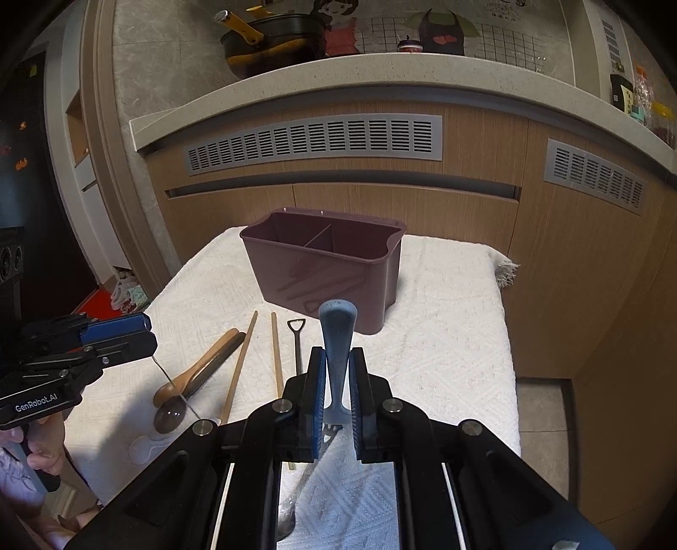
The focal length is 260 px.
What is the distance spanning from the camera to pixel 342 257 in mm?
234

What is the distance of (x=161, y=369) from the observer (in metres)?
0.264

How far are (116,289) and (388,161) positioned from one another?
174.5cm

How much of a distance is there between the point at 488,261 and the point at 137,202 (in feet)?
2.839

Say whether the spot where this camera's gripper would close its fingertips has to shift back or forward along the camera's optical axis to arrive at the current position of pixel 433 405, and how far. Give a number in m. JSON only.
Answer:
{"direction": "forward", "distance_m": 0.080}

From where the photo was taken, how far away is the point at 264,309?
33.7 centimetres

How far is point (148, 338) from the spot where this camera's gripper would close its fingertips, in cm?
12.5

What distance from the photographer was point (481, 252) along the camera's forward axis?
0.395 meters

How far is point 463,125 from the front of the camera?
0.313 metres

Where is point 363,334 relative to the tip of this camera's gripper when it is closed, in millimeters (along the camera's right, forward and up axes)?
(28, 159, -17)

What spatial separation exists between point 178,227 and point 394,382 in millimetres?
730

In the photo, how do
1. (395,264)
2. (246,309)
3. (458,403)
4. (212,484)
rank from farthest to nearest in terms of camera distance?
(246,309)
(395,264)
(458,403)
(212,484)

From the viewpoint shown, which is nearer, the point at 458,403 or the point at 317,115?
the point at 458,403

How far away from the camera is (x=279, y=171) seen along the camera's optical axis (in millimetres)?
469

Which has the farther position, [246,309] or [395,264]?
[246,309]

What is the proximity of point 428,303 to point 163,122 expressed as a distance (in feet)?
2.227

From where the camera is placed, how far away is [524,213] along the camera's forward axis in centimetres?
35.7

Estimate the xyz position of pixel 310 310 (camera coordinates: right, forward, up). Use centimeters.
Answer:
(-3.2, 31.0, -2.8)

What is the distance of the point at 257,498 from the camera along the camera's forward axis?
41 millimetres

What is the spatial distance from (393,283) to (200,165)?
20.67 inches

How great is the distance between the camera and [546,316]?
0.455 m

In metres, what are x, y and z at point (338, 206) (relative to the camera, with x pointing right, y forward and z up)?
(0.002, 0.477, 0.153)

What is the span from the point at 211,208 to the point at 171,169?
17.7 centimetres

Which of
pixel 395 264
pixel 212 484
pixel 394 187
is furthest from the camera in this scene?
pixel 394 187

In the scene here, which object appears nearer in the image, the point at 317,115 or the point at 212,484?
the point at 212,484

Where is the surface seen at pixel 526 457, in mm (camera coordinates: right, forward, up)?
(538, 474, -485)

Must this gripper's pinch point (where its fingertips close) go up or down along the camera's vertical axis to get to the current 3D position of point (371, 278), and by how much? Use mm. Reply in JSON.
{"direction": "up", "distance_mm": 45}
